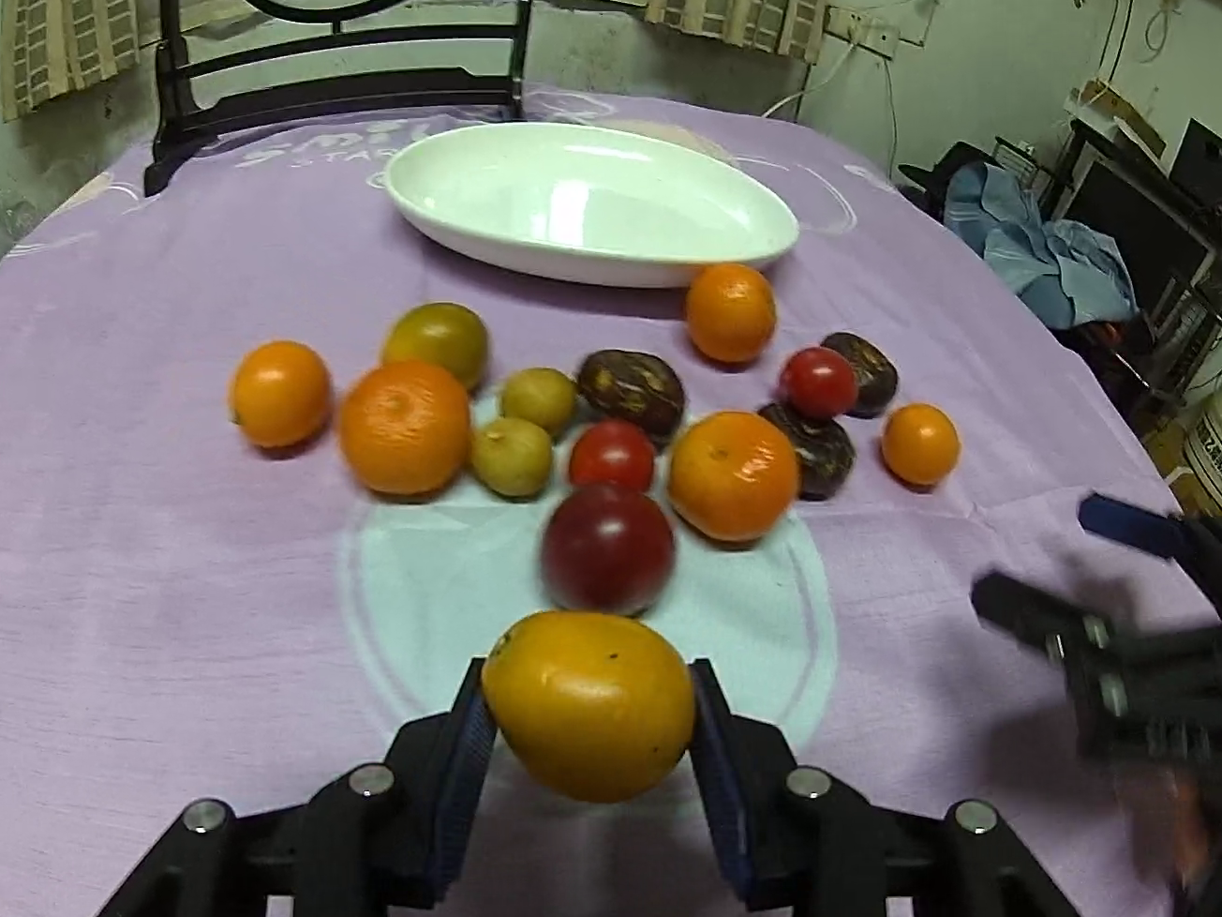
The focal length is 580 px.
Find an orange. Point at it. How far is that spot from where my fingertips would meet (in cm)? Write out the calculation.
Where the fingertips would meet: pixel (585, 676), depth ~ 13.1 cm
Orange: pixel (736, 474), depth ~ 17.3 cm
Forward = object depth - fingertip depth = 17.3 - 13.1 = 4.2 cm
Right of the fingertips ~ 4.6 cm
Down from the fingertips ~ -5.1 cm
Total distance = sqrt(forward**2 + right**2 + down**2) = sqrt(4.2**2 + 4.6**2 + (-5.1)**2) = 8.1 cm
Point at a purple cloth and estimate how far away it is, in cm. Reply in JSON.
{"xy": [100, 618], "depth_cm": 13.6}
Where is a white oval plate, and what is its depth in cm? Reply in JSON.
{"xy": [574, 203], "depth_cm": 33.3}
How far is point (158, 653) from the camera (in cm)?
13.5
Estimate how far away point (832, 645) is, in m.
0.17
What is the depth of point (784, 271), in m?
0.33
